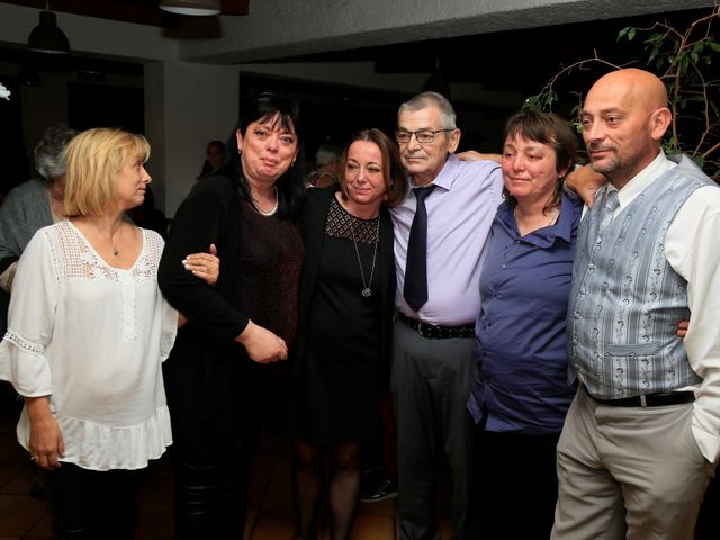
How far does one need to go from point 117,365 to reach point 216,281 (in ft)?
1.23

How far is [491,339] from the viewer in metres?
2.18

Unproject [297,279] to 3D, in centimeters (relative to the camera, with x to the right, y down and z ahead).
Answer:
(-21, 3, 234)

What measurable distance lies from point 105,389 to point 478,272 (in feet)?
4.10

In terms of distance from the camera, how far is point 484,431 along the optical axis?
233cm

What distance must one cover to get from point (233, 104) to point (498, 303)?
6176 millimetres

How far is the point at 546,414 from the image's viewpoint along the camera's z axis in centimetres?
218

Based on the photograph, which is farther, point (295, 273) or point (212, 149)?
point (212, 149)

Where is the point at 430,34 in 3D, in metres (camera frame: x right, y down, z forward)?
(0.45, -1.52, 4.43)

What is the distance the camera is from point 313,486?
2.60 meters

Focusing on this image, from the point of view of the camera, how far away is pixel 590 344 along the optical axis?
1.83 meters

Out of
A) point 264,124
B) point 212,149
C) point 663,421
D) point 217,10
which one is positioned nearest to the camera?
point 663,421

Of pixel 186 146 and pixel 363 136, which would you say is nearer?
pixel 363 136

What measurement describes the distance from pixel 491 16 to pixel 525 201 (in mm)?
1981

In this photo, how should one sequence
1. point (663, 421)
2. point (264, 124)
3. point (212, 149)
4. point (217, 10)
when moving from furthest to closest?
point (212, 149) > point (217, 10) > point (264, 124) > point (663, 421)

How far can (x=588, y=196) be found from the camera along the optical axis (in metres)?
2.08

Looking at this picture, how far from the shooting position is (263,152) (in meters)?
2.15

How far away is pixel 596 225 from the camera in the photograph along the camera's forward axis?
1900mm

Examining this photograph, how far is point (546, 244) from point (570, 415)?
52 cm

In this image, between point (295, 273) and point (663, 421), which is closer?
point (663, 421)

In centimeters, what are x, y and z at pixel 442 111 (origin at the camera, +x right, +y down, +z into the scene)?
(29, -56, 242)

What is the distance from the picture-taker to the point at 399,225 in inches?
99.4

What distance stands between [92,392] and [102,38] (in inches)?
230
